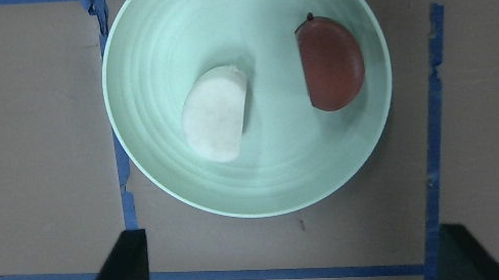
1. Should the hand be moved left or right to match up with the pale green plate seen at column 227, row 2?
Left, that's it.
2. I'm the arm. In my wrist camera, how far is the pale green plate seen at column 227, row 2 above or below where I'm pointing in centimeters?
Move 8.5 cm up.
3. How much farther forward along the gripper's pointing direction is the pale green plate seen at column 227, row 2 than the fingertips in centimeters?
Approx. 18.9 cm.
